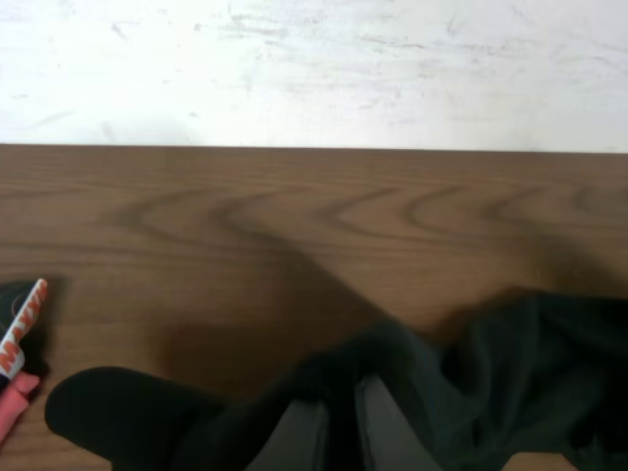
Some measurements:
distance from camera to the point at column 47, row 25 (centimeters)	37
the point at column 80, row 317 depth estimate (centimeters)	37
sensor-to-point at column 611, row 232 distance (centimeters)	50
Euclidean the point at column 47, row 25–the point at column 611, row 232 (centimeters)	63
